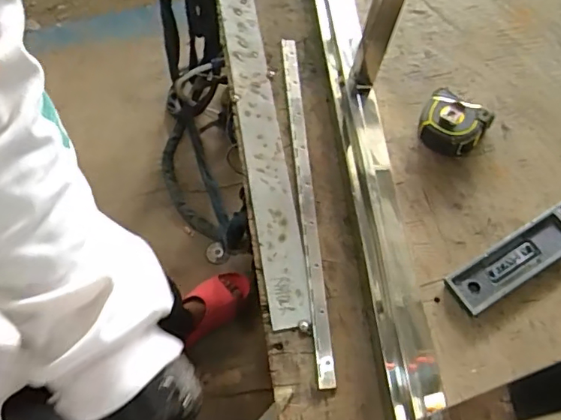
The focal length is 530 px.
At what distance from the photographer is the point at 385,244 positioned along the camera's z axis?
1.846 feet

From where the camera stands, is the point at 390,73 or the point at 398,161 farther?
the point at 390,73

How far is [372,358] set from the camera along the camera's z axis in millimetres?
511

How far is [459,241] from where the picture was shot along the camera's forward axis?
561mm

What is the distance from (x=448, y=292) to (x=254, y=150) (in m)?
0.277

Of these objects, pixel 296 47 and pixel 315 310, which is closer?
pixel 315 310

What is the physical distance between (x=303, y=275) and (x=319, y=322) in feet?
0.178

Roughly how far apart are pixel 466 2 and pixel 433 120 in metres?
0.240

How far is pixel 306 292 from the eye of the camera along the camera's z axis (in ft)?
1.785

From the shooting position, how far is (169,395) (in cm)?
28.8

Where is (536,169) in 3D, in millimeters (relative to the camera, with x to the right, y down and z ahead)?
(296, -46, 594)

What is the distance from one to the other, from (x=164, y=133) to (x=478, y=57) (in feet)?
3.588

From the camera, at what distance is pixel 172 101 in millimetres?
1583

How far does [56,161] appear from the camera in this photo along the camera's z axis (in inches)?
11.16

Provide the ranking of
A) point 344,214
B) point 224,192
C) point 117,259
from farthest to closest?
1. point 224,192
2. point 344,214
3. point 117,259

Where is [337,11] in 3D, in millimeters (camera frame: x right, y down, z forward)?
(76, -263, 694)

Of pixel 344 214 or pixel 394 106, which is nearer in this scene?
pixel 344 214

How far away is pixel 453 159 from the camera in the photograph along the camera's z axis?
60.7 cm

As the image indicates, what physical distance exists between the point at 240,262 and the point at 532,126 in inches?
34.19

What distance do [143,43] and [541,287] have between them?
153.4cm

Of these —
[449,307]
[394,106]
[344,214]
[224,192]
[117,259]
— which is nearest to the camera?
[117,259]

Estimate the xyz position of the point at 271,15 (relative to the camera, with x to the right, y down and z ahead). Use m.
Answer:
(-0.012, -0.268, 0.728)

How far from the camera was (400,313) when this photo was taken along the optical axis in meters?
0.529
